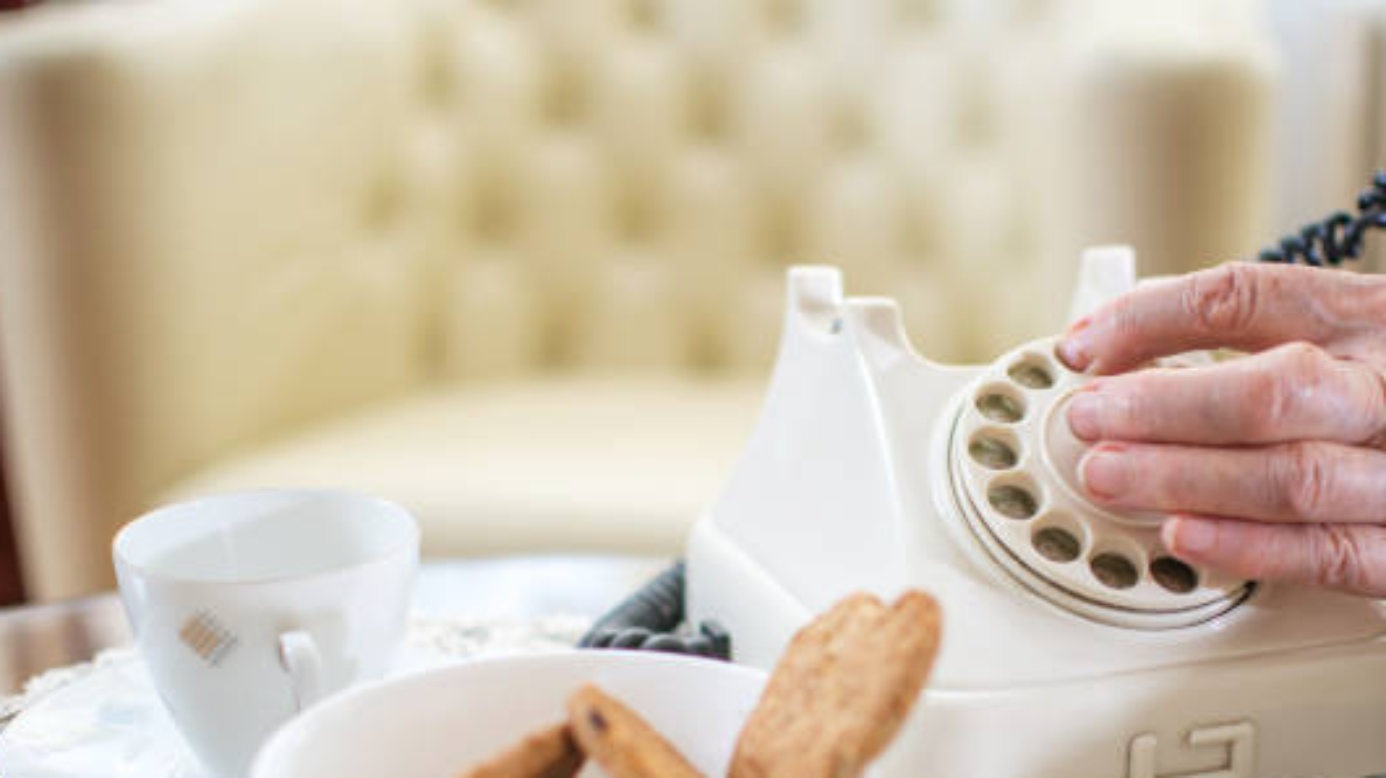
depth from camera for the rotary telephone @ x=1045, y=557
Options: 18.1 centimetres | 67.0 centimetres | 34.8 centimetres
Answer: 67.0 centimetres
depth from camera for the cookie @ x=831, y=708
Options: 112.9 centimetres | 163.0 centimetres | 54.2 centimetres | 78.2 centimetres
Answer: 54.2 centimetres
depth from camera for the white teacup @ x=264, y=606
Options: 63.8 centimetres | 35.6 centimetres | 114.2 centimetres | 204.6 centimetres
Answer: 63.8 centimetres
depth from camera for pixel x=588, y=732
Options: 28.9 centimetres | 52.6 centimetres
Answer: 52.6 centimetres
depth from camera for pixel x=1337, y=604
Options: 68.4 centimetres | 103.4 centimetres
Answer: 68.4 centimetres
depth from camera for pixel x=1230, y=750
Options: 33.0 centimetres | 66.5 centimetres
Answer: 66.5 centimetres
